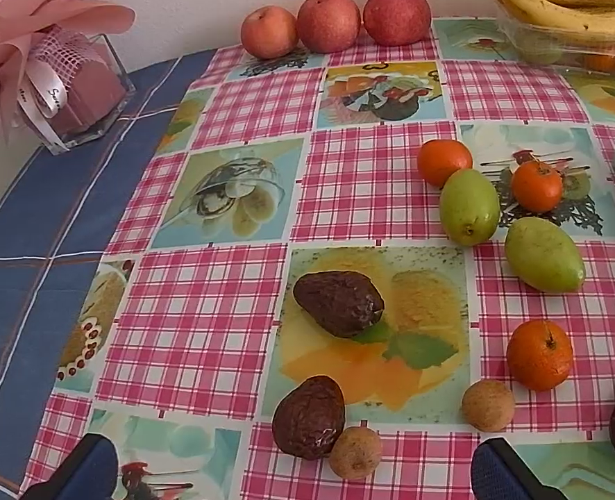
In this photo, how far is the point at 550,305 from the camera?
221 millimetres

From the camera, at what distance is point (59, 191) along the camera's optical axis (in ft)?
1.457

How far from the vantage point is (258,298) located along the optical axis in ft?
0.896

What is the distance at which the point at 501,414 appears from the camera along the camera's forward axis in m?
0.174

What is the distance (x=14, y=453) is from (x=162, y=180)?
0.901 ft

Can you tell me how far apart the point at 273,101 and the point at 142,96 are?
0.236 meters

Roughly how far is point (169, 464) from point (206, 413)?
0.038 m

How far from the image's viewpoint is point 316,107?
38.7cm

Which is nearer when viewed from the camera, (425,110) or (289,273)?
(289,273)

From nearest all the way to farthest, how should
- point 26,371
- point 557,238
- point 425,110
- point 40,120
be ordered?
point 557,238 → point 26,371 → point 425,110 → point 40,120

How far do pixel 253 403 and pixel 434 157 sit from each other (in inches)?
7.72

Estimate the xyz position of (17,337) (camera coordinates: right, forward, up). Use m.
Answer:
(-0.261, 0.314, -0.070)

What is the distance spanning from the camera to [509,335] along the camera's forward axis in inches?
8.55

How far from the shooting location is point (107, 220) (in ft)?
1.231

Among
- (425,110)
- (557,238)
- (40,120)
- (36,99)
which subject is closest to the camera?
(557,238)

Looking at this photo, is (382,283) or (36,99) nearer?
(382,283)

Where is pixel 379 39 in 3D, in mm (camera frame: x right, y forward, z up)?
(83, 446, 245)

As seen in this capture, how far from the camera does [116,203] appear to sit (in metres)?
0.388

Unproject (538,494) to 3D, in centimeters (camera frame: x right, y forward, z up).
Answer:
(5.0, 7.0, -4.9)

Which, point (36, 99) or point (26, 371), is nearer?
point (26, 371)

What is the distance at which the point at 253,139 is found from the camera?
385 millimetres

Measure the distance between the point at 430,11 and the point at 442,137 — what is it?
21.5 centimetres

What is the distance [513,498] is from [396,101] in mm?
350
